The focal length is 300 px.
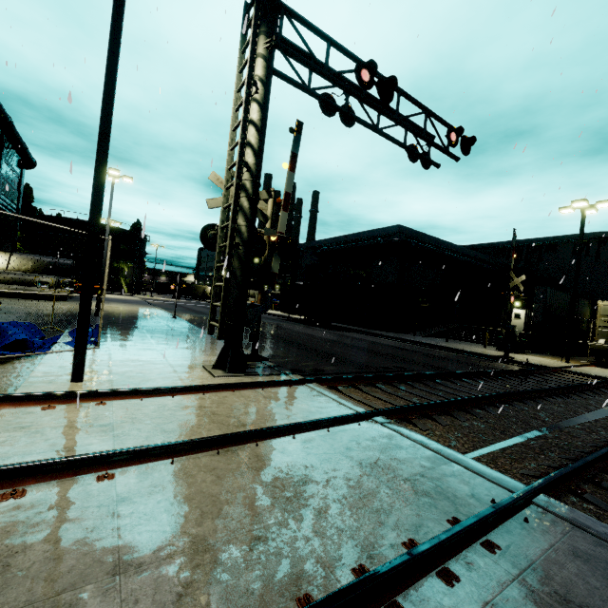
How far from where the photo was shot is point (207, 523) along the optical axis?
2449 mm

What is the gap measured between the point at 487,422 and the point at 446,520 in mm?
4365

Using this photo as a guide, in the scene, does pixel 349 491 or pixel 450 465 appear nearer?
pixel 349 491

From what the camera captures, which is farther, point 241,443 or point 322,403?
point 322,403

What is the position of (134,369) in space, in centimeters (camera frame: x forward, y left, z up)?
(671, 374, -144)

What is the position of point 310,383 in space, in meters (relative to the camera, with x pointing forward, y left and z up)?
(7.07, -0.14, -1.84)

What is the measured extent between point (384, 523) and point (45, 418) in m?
4.27

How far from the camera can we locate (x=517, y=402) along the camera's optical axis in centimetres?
820

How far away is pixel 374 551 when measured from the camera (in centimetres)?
236

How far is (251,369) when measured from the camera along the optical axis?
7.94 m

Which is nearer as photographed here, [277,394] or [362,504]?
[362,504]

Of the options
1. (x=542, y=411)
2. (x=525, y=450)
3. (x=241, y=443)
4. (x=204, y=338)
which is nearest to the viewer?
(x=241, y=443)

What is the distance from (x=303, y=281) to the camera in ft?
146

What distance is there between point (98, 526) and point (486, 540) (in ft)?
10.4

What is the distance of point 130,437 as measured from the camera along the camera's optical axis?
370cm

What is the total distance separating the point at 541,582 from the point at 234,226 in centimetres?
679

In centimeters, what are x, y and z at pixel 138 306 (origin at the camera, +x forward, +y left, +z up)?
(2661, 1451, -21)

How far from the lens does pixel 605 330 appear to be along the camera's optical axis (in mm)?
19000

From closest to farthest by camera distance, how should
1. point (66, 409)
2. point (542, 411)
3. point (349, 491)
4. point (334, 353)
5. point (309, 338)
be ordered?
point (349, 491)
point (66, 409)
point (542, 411)
point (334, 353)
point (309, 338)

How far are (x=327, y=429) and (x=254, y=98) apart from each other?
7.42 meters

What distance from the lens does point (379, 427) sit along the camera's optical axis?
16.0 feet

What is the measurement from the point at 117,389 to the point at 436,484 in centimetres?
473

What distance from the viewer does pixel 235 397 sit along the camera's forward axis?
5.57 m
